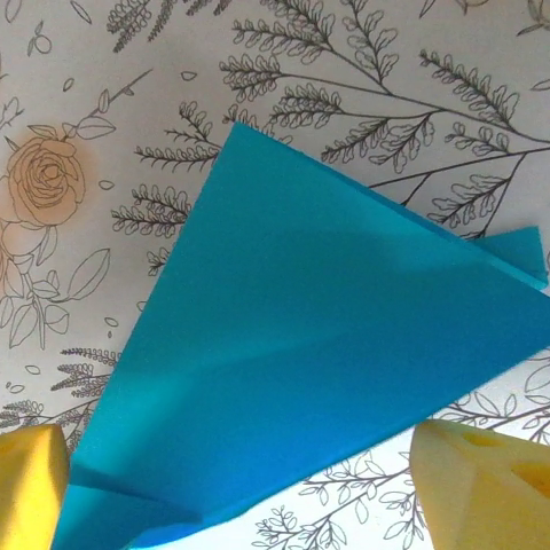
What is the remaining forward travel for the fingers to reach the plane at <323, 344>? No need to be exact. Projected onto the approach axis, the distance from the fingertips to the plane at <323, 344> comes to 0.02m.
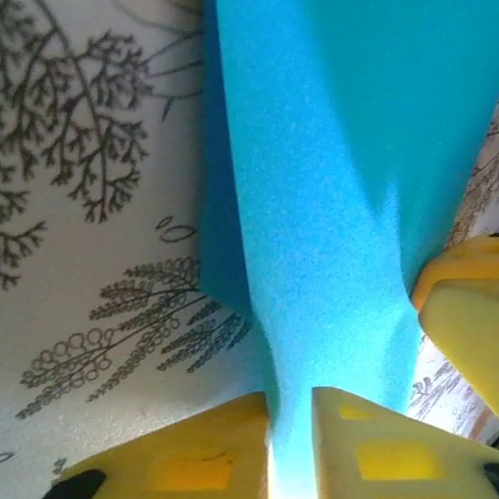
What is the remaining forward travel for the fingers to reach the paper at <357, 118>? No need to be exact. Projected onto the approach axis, the distance from the fingertips to the paper at <357, 118> comes to 0.03m.
